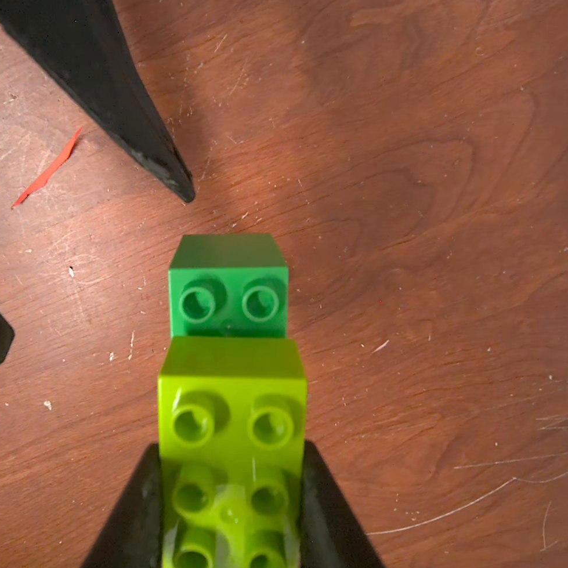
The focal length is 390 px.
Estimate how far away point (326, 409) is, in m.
0.268
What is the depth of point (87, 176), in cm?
22.7
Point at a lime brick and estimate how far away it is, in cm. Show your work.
Pixel: (230, 382)
Opposite edges: (162, 467), (300, 467)
Size in pixels = 300 - 162 = 138 px
Physical size ~ 3.1 cm
Depth = focal length * physical size / size in pixels = 390 * 3.1 / 138 = 8.8 cm
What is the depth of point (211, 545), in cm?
8.8
